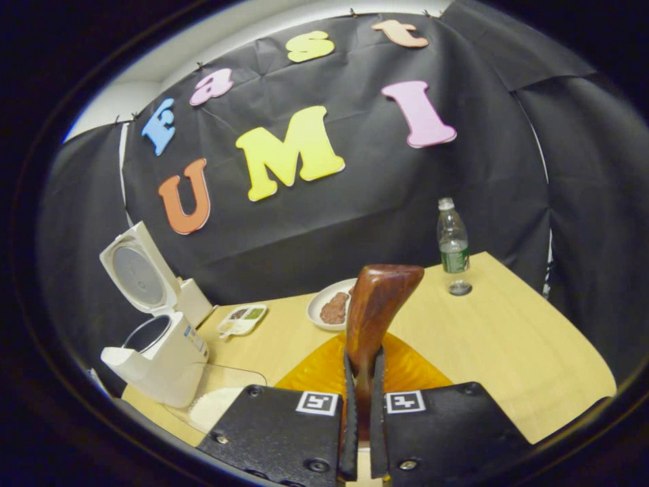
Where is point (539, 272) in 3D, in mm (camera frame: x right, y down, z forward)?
(900, 139, 573)

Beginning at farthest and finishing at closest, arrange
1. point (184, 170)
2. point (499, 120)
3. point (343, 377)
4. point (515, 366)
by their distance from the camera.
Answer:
point (184, 170) → point (499, 120) → point (515, 366) → point (343, 377)

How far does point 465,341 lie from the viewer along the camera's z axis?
0.275 meters

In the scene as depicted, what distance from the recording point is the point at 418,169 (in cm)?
60.1

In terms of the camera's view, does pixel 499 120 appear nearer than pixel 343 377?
No

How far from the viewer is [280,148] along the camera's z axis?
27.47 inches

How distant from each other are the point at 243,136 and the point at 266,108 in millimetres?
151

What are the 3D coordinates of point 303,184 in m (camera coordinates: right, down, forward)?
(-0.076, -0.225, 0.711)

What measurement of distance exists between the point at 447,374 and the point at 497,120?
0.870 metres

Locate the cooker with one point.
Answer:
[155, 355]

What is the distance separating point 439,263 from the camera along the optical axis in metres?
0.681

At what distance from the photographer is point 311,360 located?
10.3 centimetres

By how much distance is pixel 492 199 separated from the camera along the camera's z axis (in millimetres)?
564

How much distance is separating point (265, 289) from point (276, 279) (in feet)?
0.228

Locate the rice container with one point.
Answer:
(215, 399)

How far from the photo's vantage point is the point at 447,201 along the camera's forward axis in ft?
1.227

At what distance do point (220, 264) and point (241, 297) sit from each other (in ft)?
0.559

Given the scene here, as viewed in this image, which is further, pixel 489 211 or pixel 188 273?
pixel 188 273

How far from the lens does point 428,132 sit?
1.822 feet
